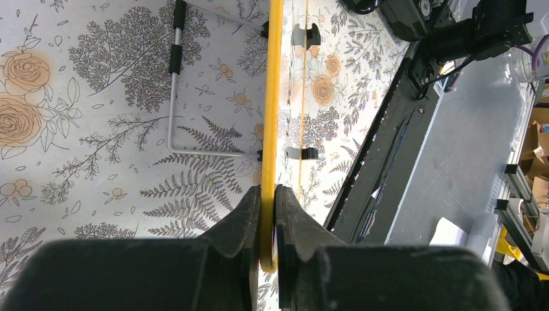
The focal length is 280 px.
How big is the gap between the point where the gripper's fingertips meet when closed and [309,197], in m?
0.232

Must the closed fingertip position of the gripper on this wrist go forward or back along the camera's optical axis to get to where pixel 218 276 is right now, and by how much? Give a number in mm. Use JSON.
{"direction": "back", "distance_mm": 104}

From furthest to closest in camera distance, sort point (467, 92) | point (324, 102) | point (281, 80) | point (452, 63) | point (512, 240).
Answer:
point (512, 240), point (467, 92), point (452, 63), point (324, 102), point (281, 80)

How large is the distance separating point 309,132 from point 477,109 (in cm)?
52.7

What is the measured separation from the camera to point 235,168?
313mm

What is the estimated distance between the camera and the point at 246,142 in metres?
0.320

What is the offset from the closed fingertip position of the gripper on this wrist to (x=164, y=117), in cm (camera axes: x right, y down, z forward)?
(-10.6, -5.9, 12.0)

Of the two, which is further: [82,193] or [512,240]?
[512,240]

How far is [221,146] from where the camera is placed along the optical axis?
0.303m

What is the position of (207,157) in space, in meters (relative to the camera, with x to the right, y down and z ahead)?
(-0.072, -0.001, 0.295)

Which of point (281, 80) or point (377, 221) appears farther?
point (377, 221)

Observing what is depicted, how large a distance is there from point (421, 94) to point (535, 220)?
711 millimetres

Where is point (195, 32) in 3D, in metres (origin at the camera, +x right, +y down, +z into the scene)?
(-0.083, -0.129, 0.284)

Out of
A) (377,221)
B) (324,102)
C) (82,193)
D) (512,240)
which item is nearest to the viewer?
(82,193)

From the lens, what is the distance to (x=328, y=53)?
1.273 feet

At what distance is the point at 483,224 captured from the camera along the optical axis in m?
0.611

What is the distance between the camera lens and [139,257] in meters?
0.033

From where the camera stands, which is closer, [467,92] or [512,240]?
[467,92]

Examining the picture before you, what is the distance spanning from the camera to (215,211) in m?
0.301

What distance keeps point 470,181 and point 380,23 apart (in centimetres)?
44.0

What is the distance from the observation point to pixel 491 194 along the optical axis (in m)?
0.709

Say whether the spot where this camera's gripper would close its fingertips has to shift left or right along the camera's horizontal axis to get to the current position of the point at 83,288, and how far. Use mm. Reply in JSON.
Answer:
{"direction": "left", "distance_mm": 19}

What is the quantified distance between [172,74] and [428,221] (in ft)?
1.732

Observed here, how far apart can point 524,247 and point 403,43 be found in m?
0.759

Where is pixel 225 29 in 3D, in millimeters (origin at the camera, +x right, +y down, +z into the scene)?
(-55, -141, 303)

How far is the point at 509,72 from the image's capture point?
76.5 cm

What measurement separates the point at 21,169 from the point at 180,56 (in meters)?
0.161
